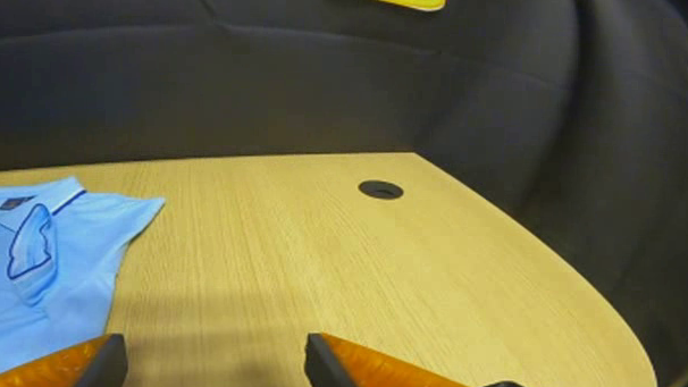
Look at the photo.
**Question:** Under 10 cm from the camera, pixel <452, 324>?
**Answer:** No

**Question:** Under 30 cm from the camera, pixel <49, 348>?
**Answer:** Yes

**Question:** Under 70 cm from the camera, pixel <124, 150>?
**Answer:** Yes

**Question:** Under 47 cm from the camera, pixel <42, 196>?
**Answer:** Yes

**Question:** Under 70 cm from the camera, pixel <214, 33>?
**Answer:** Yes

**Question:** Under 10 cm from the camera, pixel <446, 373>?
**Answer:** No

